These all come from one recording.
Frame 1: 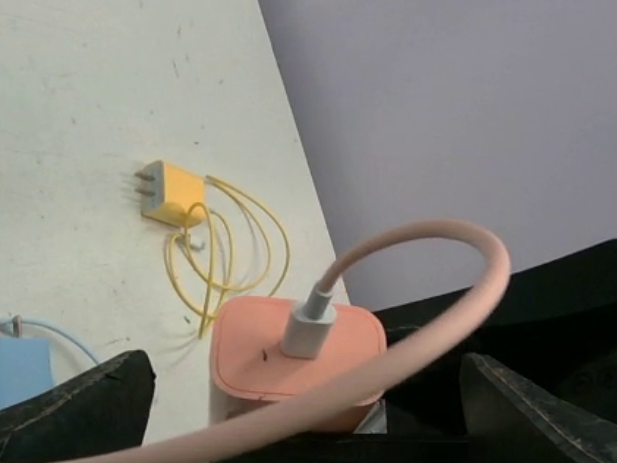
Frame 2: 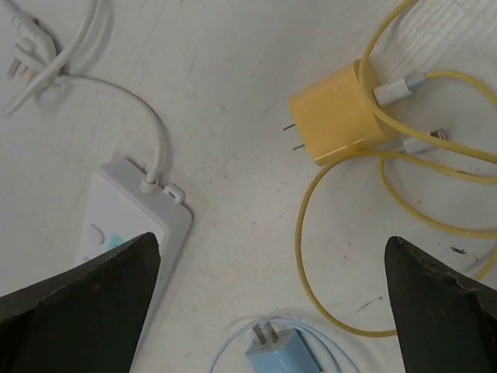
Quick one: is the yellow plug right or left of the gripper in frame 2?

Right.

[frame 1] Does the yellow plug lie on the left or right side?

Left.

